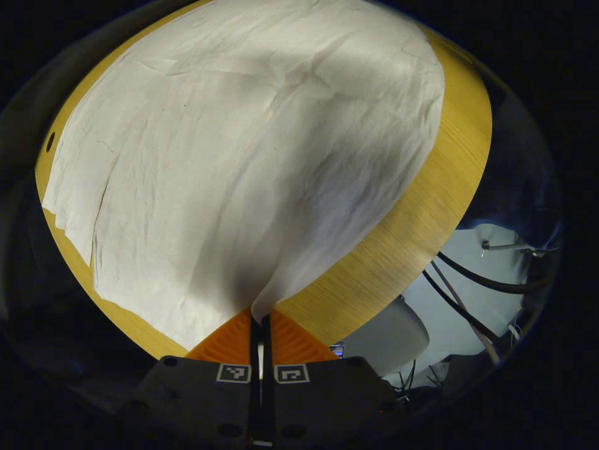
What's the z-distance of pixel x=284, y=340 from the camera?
About 9.0 centimetres from the camera.
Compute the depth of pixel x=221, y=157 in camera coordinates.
I'd say 11.3 centimetres.
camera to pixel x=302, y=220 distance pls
Somewhere near 11.6 centimetres.
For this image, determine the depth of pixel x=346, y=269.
That's 12.1 centimetres.
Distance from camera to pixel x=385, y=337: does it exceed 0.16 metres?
Yes
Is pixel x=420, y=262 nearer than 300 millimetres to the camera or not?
Yes
